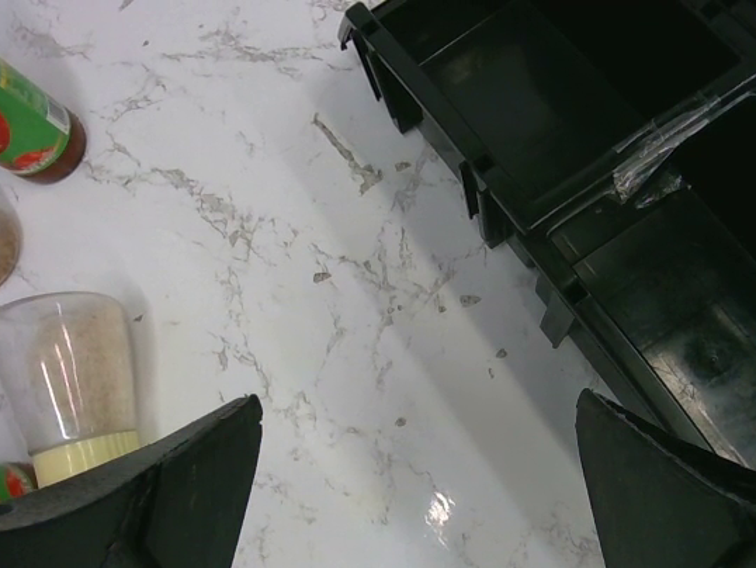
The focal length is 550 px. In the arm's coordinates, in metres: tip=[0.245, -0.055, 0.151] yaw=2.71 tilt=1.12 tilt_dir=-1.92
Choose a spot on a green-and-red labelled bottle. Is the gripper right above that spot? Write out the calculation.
Green-and-red labelled bottle: at (14, 130)
Where the gripper would land: (469, 437)
Error right in the image: about -0.246 m
Error up in the image: about 0.171 m
Image right, in the arm's axes = (cos(yaw), sin(yaw)) = (cos(2.71), sin(2.71)) = (-0.908, 0.418)
Image up, in the arm's axes = (-sin(yaw), cos(yaw)) = (-0.418, -0.908)
Move = error right * image right + error up * image up = -0.246 * (-0.908, 0.418) + 0.171 * (-0.418, -0.908) = (0.152, -0.258) m
New position = tip + move = (0.245, -0.055) + (0.152, -0.258) = (0.397, -0.313) m
Length of the move = sqrt(0.152^2 + (-0.258)^2) = 0.299 m
Lined up (within 0.02 m)? 0.299 >= 0.02, so no
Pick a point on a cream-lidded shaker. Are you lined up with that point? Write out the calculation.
Cream-lidded shaker: at (66, 380)
Where the gripper would land: (469, 437)
Error right in the image: about -0.197 m
Error up in the image: about 0.028 m
Image right, in the arm's axes = (cos(yaw), sin(yaw)) = (cos(2.71), sin(2.71)) = (-0.908, 0.418)
Image up, in the arm's axes = (-sin(yaw), cos(yaw)) = (-0.418, -0.908)
Move = error right * image right + error up * image up = -0.197 * (-0.908, 0.418) + 0.028 * (-0.418, -0.908) = (0.167, -0.108) m
New position = tip + move = (0.245, -0.055) + (0.167, -0.108) = (0.412, -0.163) m
Length of the move = sqrt(0.167^2 + (-0.108)^2) = 0.199 m
Lined up (within 0.02 m)? 0.199 >= 0.02, so no
